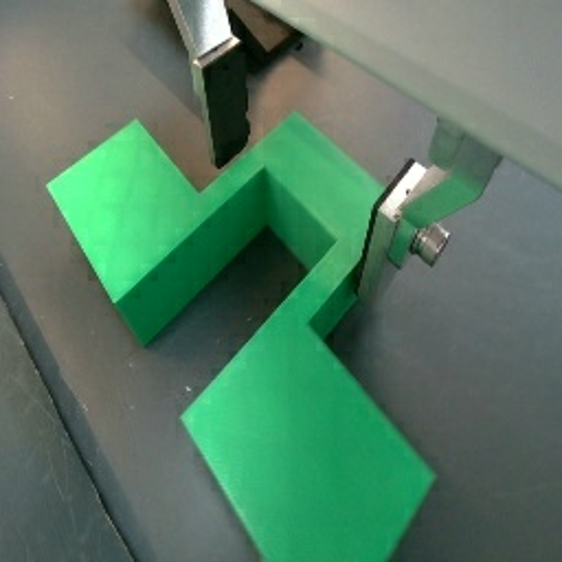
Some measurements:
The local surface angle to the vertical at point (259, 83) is 90 deg.
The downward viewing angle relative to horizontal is 58 deg.
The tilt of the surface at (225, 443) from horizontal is 39 deg.
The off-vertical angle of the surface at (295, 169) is 84 deg.
